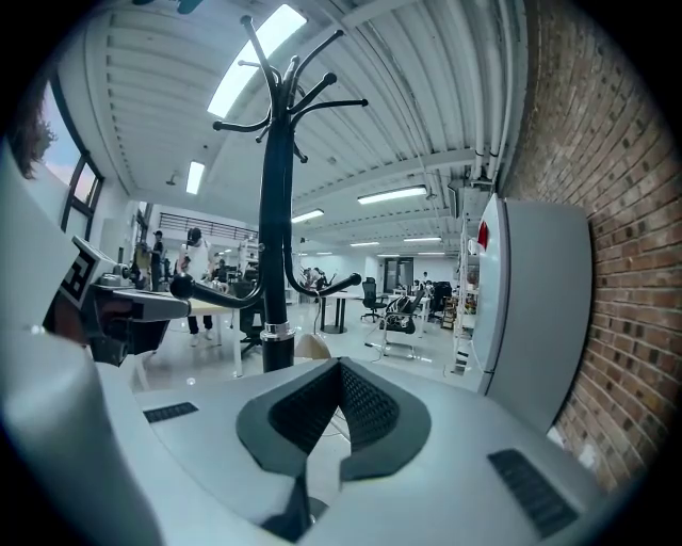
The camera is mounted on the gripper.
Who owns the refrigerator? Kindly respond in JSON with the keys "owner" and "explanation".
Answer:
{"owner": null, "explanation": "The owner of the refrigerator cannot be determined from the photo."}
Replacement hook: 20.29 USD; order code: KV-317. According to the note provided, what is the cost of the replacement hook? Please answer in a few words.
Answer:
20.29 USD
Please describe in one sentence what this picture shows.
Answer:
The picture is a wide-angle view of a bright indoor workspace, with a black coat rack standing behind parts of a gripper, a refrigerator beside a brick wall on the right, and desks, chairs and people in the background.
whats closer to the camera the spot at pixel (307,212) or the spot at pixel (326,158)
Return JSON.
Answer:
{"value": "spot at pixel (326,158)"}
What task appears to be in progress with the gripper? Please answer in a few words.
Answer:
Unclear; no object is visibly being grasped.
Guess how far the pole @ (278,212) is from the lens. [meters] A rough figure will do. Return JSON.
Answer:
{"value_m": 0.2}
